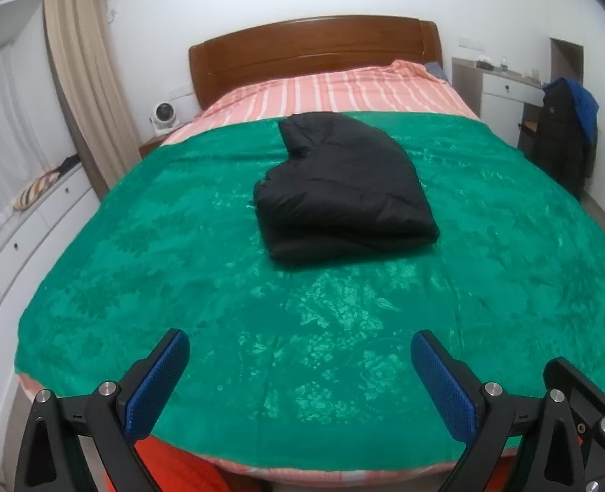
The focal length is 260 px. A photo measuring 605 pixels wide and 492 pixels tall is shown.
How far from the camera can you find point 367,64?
1.47 m

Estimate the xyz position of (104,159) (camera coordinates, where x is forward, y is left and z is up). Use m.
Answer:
(1.576, 1.551, 0.695)

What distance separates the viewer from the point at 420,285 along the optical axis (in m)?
0.35

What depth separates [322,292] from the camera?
0.38 meters

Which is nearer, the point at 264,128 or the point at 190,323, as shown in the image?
the point at 190,323

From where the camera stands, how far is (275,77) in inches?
62.28

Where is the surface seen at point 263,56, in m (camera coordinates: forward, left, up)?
(1.499, 0.271, 1.332)

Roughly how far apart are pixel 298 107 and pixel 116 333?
1311 millimetres

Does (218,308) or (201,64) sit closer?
(218,308)

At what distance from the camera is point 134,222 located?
2.148ft

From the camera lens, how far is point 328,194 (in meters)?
0.36

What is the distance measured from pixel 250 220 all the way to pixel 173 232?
0.644 feet

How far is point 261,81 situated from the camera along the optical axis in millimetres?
1604

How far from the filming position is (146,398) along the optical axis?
0.07m

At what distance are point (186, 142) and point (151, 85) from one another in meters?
1.28

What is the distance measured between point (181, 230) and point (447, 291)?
21.93 inches

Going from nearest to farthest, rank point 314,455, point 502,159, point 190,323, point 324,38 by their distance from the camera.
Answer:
point 314,455 < point 190,323 < point 502,159 < point 324,38

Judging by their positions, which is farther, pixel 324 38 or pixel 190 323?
pixel 324 38

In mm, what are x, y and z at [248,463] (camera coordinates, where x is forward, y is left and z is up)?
(217, 61, -242)

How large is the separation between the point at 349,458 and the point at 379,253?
11.77 inches

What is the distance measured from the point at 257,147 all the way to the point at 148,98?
5.784ft

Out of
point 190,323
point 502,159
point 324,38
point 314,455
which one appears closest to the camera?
point 314,455

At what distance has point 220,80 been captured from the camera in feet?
5.31
